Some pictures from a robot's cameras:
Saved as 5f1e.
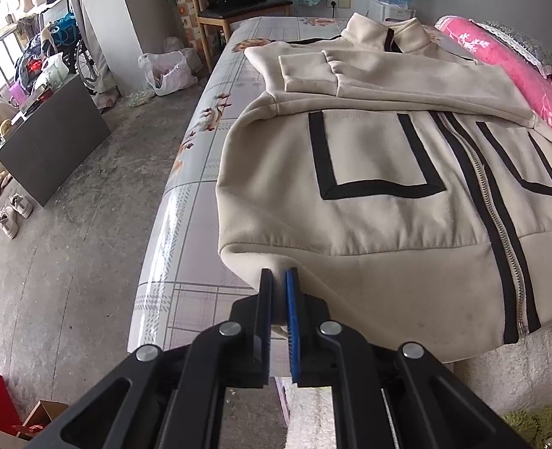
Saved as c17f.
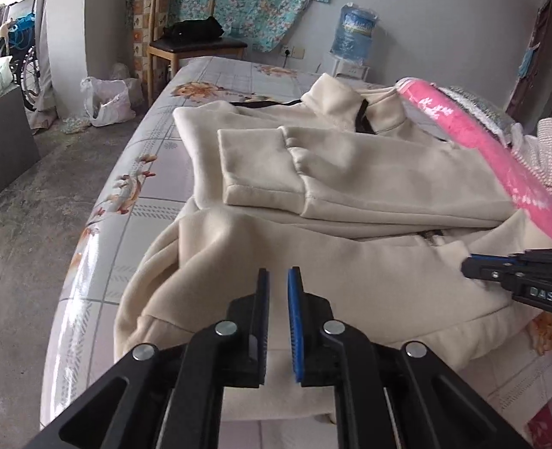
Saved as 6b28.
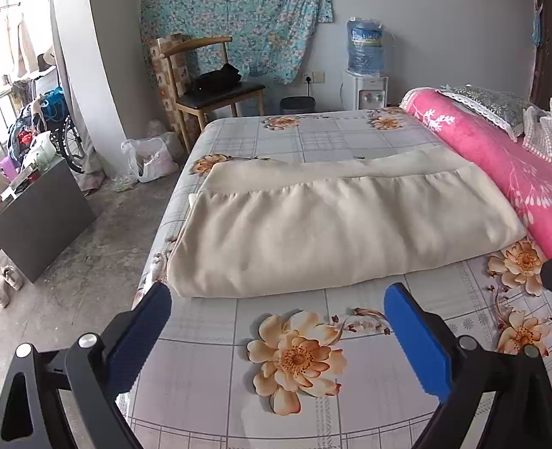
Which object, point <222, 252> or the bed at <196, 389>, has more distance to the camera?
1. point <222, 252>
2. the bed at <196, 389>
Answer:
1. point <222, 252>
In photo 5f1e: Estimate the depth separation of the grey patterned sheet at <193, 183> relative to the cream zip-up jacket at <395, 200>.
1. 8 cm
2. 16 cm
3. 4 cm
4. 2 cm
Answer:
3. 4 cm
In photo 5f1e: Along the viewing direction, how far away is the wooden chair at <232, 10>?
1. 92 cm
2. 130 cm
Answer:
1. 92 cm
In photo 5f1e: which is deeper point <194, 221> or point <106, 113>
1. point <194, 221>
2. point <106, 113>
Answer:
2. point <106, 113>
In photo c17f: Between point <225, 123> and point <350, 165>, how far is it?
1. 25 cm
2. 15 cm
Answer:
2. 15 cm
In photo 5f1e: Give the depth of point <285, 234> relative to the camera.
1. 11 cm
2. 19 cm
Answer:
2. 19 cm
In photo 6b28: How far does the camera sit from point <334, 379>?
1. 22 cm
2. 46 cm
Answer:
1. 22 cm
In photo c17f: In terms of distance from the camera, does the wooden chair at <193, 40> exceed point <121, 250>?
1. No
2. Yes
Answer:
2. Yes
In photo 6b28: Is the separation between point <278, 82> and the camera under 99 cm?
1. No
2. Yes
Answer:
1. No
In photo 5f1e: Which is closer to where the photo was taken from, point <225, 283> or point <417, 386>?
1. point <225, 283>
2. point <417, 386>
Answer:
2. point <417, 386>
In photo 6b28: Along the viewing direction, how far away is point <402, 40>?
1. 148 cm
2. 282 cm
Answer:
1. 148 cm
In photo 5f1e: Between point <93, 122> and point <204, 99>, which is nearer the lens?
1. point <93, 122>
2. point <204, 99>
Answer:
2. point <204, 99>
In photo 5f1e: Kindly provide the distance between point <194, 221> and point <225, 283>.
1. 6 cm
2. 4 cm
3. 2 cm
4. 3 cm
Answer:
1. 6 cm
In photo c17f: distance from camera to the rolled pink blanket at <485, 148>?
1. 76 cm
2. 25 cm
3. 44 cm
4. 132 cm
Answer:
3. 44 cm
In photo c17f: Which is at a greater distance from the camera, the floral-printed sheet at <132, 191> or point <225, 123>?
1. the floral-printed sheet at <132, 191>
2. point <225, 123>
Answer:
2. point <225, 123>
